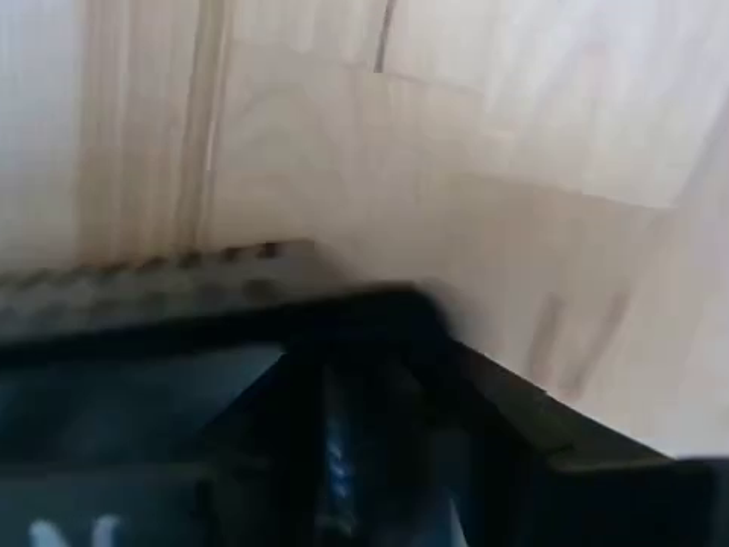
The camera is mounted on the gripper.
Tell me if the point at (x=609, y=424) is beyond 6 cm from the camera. yep
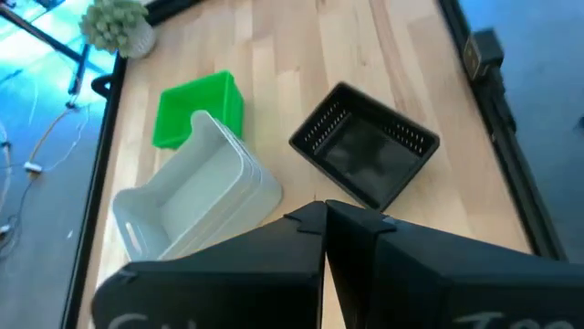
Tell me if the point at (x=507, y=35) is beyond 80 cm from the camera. yep
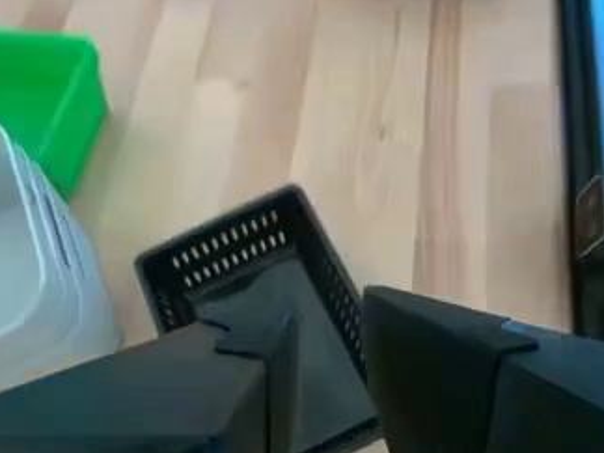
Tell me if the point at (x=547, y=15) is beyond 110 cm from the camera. nope
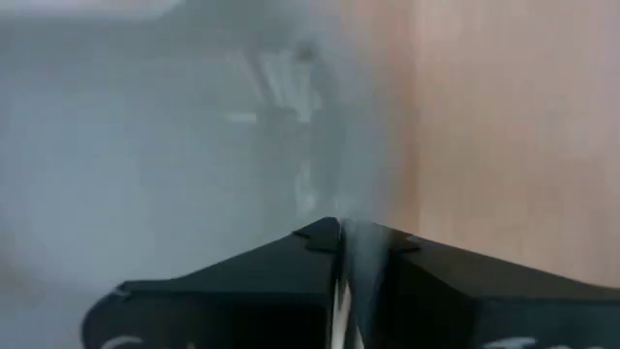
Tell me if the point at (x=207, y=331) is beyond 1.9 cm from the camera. yep
